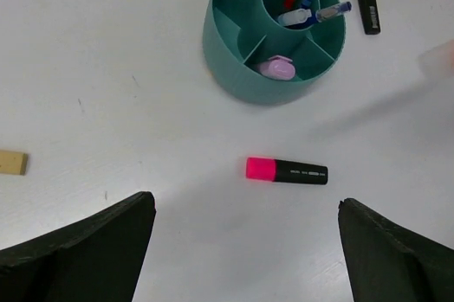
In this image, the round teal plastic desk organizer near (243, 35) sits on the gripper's left.
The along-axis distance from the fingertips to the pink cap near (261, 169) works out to 17 centimetres.
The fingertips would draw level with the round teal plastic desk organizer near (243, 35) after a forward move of 27 centimetres.
